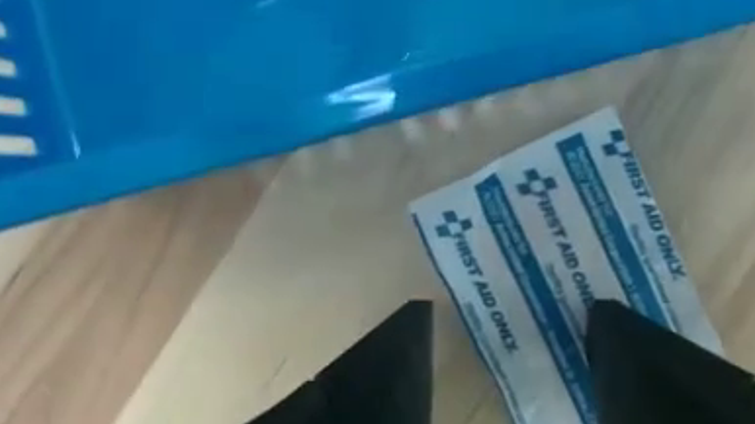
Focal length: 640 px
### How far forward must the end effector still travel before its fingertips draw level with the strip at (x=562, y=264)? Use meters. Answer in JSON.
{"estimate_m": 0.006}

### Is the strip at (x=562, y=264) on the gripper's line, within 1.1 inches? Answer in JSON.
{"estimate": true}

